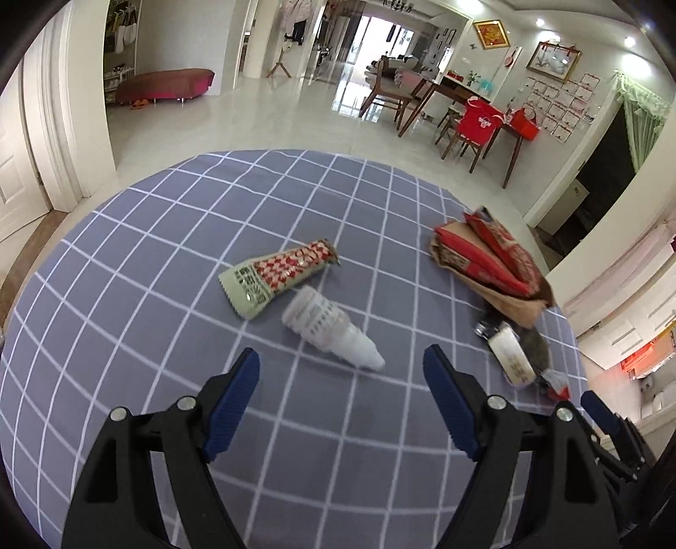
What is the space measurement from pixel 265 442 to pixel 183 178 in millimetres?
213

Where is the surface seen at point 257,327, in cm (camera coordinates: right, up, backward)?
(-4.5, -2.4, -13.5)

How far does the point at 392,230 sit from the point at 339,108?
301.2 cm

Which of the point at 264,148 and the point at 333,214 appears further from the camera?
the point at 264,148

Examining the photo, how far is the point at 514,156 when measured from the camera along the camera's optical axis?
2.27 m

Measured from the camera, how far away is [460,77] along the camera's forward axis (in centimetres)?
277.2

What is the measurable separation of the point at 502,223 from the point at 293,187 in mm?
2351

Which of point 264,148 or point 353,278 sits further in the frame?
point 264,148

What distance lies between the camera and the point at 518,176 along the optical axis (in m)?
2.31

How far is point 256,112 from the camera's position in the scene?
6.430ft

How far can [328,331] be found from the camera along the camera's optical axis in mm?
126

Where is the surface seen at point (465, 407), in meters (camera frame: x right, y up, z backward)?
(0.040, -0.039, -0.068)

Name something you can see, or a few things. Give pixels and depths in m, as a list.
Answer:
- small white bottle [330, 327]: 0.126 m
- checked grey tablecloth [126, 262]: 0.131 m
- table [148, 262]: 0.136 m
- dark packet [520, 354]: 0.149 m

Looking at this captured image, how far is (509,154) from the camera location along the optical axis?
8.078ft

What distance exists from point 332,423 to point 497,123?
9.322 ft

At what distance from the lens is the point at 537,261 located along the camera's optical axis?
1.81m

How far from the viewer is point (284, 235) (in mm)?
178

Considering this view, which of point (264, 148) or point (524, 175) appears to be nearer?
point (264, 148)
